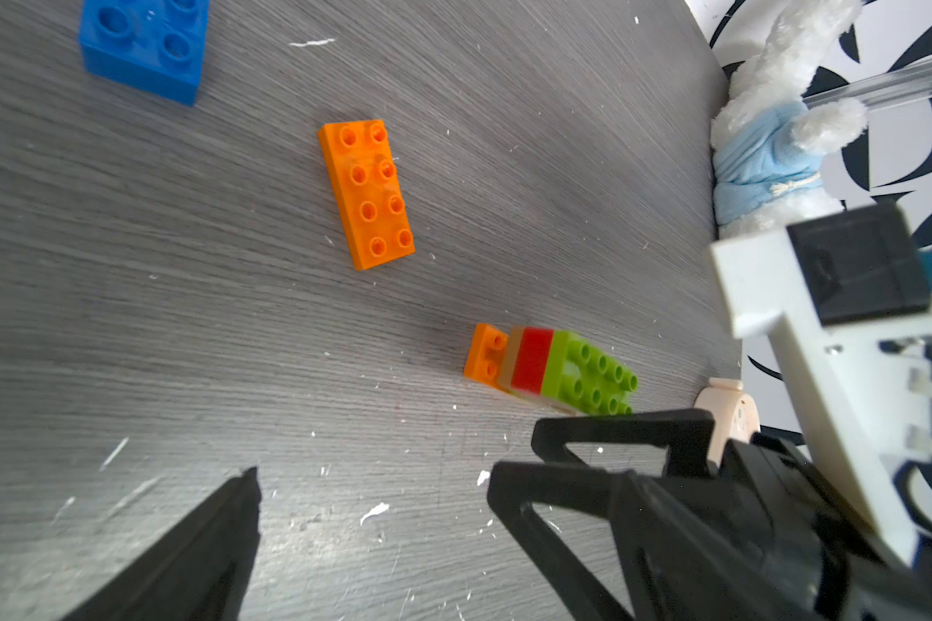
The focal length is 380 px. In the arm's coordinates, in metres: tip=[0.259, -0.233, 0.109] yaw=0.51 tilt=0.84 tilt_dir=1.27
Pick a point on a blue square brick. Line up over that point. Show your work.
Blue square brick: pixel (141, 27)
Spot straight below the gripper: (294, 421)
Offset right in the picture: about -0.060 m
Offset up in the picture: about 0.130 m
Picture right, in the arm's axes = (cos(yaw), sin(yaw)) = (cos(0.51), sin(0.51)) = (0.873, 0.488)
Picture up, in the arm's axes = (-sin(yaw), cos(yaw)) = (-0.488, 0.873)
Move = offset right * picture right + offset up * picture up = -0.060 * (0.873, 0.488) + 0.130 * (-0.488, 0.873) = (-0.116, 0.084) m
Goal = tip + move = (0.259, -0.233) + (-0.116, 0.084) = (0.143, -0.149) m
Distance to move = sqrt((-0.116)^2 + 0.084^2) = 0.143 m
Lined up before the move (within 0.02 m)? 0.143 >= 0.02, so no
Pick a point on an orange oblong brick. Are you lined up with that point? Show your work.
Orange oblong brick: pixel (365, 192)
Spot straight below the gripper: (294, 421)
Offset right in the picture: about 0.027 m
Offset up in the picture: about 0.098 m
Picture right, in the arm's axes = (cos(yaw), sin(yaw)) = (cos(0.51), sin(0.51)) = (0.873, 0.488)
Picture up, in the arm's axes = (-sin(yaw), cos(yaw)) = (-0.488, 0.873)
Move = offset right * picture right + offset up * picture up = 0.027 * (0.873, 0.488) + 0.098 * (-0.488, 0.873) = (-0.024, 0.099) m
Goal = tip + move = (0.259, -0.233) + (-0.024, 0.099) = (0.235, -0.134) m
Distance to move = sqrt((-0.024)^2 + 0.099^2) = 0.102 m
Lined up (within 0.02 m)? 0.102 >= 0.02, so no
